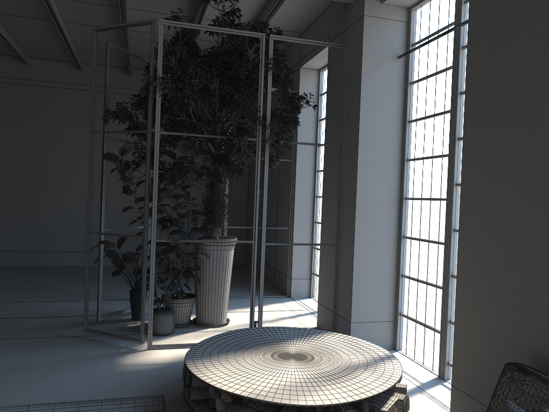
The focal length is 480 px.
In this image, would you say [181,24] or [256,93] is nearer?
[181,24]

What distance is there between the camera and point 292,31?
7674mm

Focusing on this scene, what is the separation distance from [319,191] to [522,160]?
4885 mm

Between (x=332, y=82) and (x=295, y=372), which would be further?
(x=332, y=82)

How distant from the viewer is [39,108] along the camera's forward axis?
990cm

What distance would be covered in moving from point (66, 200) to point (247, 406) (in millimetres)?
8323

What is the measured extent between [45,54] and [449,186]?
8561 millimetres

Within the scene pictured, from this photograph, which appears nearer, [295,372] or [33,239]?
[295,372]

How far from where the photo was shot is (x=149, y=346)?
4.92 metres

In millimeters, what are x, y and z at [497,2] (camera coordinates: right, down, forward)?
(1478, -1347, 3147)

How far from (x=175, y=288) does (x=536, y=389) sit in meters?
4.06

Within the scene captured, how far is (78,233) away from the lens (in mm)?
10171

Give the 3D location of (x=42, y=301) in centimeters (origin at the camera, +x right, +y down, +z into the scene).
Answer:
(-334, 138, 685)

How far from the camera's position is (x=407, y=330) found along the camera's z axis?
16.7 feet

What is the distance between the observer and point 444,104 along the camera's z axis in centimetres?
459

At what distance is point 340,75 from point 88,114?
658 centimetres

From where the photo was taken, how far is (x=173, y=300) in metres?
5.72

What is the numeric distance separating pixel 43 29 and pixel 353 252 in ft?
21.6

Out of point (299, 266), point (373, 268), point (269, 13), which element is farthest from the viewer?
point (299, 266)

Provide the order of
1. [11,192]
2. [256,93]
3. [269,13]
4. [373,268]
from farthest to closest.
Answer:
1. [11,192]
2. [269,13]
3. [256,93]
4. [373,268]

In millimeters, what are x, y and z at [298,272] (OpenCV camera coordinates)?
(402, 1090, 7828)

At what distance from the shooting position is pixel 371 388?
320cm

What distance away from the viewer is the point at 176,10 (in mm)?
6995
